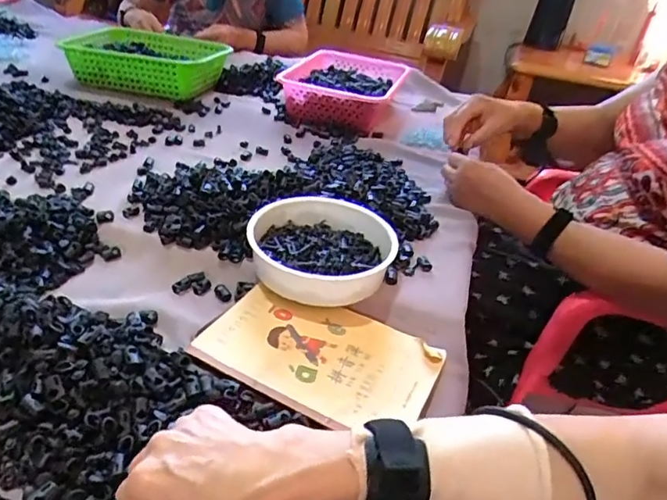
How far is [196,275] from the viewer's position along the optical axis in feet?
1.858

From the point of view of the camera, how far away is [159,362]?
17.01 inches

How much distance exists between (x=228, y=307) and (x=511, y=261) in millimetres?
499

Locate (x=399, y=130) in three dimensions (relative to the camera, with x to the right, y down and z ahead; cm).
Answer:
(12.7, -23.2, 99.6)

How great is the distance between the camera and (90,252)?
57.0 cm

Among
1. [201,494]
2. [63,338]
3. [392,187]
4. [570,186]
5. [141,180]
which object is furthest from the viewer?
[570,186]

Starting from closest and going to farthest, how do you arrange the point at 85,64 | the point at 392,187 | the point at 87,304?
the point at 87,304, the point at 392,187, the point at 85,64

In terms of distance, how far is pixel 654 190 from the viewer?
704 mm

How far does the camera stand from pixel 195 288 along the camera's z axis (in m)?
0.550

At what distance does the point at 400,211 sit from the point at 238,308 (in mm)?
275

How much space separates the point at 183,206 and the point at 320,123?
17.86 inches

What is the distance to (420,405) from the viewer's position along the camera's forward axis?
448 mm

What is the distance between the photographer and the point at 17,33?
1.185m

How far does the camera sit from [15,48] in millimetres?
1150

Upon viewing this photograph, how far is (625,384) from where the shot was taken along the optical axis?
73.4 cm

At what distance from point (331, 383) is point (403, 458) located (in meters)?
0.181

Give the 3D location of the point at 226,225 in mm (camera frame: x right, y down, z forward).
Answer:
(-128, -29, 602)

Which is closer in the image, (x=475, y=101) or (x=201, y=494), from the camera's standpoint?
(x=201, y=494)

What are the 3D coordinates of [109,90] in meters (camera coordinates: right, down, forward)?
(-0.436, -0.311, 0.966)

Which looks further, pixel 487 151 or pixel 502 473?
pixel 487 151

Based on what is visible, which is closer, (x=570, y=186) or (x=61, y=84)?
(x=570, y=186)

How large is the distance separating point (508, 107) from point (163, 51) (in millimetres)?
741

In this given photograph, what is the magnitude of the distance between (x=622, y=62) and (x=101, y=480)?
9.144 feet
